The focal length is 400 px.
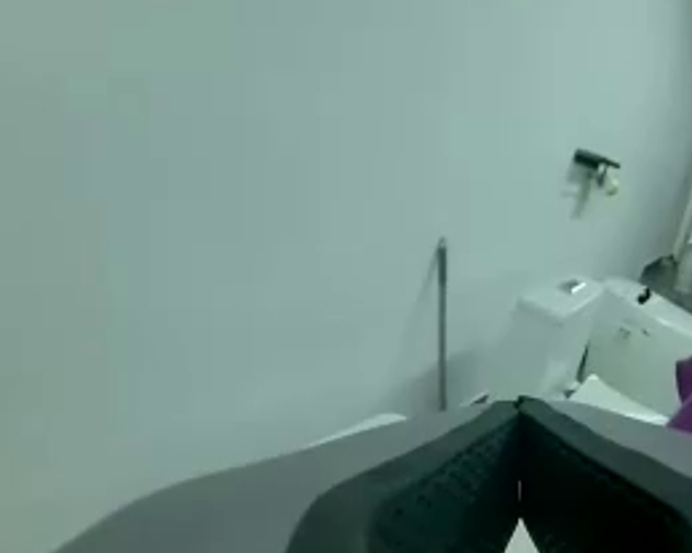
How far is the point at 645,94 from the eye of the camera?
1456 mm

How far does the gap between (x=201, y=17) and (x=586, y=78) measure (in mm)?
1218

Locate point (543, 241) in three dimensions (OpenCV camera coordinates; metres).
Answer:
(0.723, -0.115, 1.381)

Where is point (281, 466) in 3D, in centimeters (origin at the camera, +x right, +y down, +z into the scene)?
(-1.5, 4.0, 8.9)

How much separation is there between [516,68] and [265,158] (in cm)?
70.1

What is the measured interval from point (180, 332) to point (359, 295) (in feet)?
1.26

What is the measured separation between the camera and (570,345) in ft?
3.18

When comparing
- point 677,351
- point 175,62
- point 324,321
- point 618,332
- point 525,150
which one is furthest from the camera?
point 618,332

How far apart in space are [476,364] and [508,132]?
85.6 cm

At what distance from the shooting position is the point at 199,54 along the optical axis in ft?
1.81

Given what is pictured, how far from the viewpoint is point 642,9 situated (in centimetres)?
112.5

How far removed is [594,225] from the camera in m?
1.63

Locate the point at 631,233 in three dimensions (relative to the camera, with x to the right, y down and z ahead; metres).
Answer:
(1.732, -0.215, 2.064)

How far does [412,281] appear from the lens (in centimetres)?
104.3

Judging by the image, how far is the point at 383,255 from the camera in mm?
942

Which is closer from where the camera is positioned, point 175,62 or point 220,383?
point 175,62

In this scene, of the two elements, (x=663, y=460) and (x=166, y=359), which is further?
(x=166, y=359)

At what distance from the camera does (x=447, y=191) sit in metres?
0.97

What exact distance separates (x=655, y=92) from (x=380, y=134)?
71.07 inches

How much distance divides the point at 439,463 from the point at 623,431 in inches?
1.75

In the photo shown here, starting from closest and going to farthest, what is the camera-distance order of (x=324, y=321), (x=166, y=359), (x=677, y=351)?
(x=166, y=359) < (x=324, y=321) < (x=677, y=351)

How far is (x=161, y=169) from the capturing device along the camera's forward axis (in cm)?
60.8

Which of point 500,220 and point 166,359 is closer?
point 166,359
